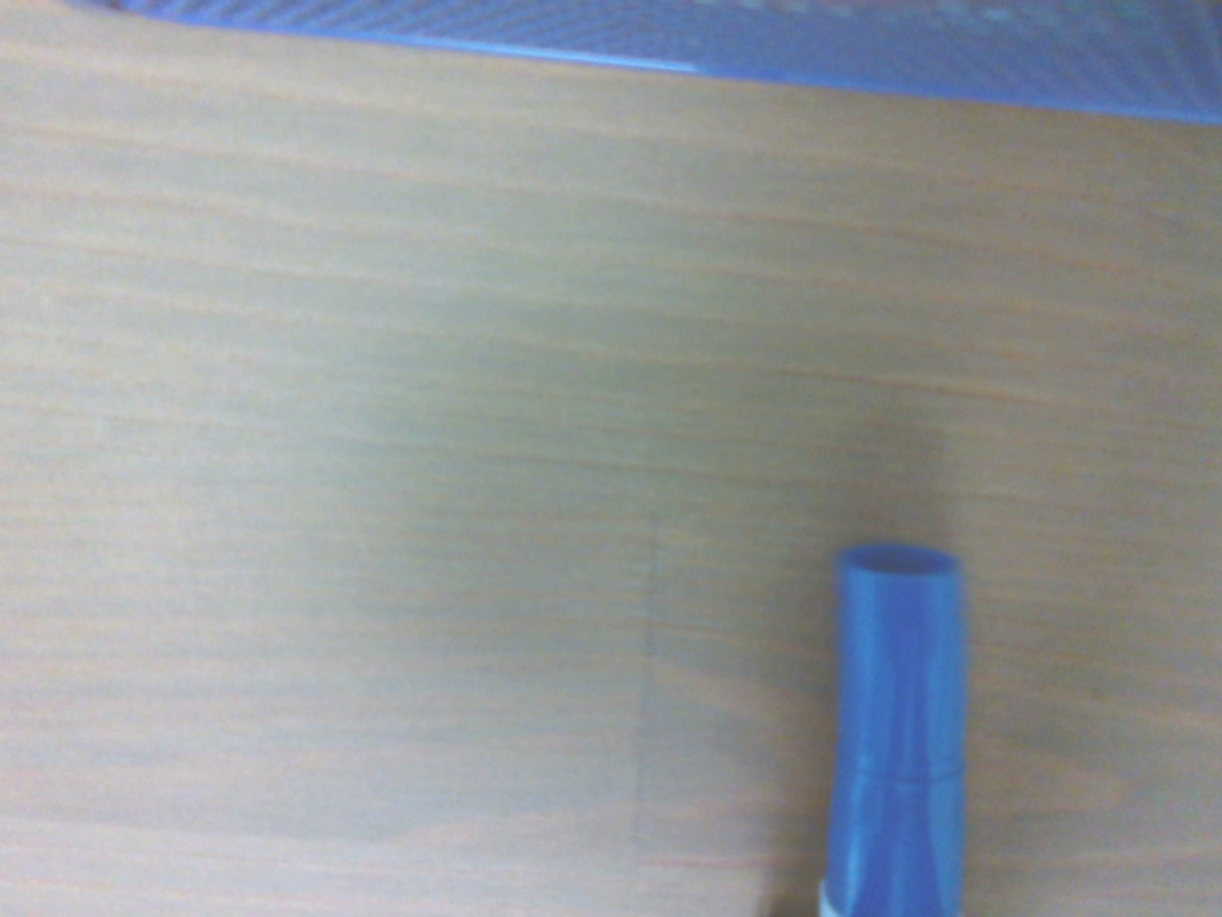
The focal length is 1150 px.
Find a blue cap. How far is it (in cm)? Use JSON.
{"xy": [898, 726], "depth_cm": 12.9}
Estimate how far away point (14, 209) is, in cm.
12.8
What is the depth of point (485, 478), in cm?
13.3
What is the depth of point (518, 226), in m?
0.127
